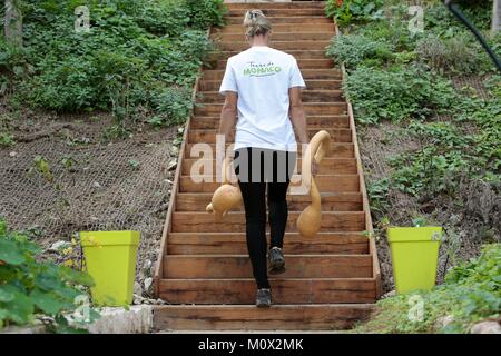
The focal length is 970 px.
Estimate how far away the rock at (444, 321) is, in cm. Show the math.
Edges: (436, 326), (452, 315)
Physical size ~ 8.9 cm
Size in pixels = sqrt((452 - 436)**2 + (326 - 315)**2) = 19 px
Distance = focal length * physical size / size in pixels = 970 * 8.9 / 19 = 454.4 cm
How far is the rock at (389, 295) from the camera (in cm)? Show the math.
Edges: (380, 297), (395, 292)
Physical size ~ 10.8 cm
Size in pixels = sqrt((395 - 380)**2 + (297 - 292)**2) = 16 px
Distance = focal length * physical size / size in pixels = 970 * 10.8 / 16 = 654.8 cm
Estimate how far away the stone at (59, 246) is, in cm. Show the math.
Edges: (49, 250), (69, 241)
Physical size ~ 16.8 cm
Size in pixels = sqrt((69 - 49)**2 + (250 - 241)**2) = 22 px
Distance = focal length * physical size / size in pixels = 970 * 16.8 / 22 = 740.7 cm
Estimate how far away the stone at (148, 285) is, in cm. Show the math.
Edges: (149, 277), (145, 291)
Physical size ~ 10.3 cm
Size in pixels = sqrt((149 - 145)**2 + (291 - 277)**2) = 15 px
Distance = focal length * physical size / size in pixels = 970 * 10.3 / 15 = 666.1 cm
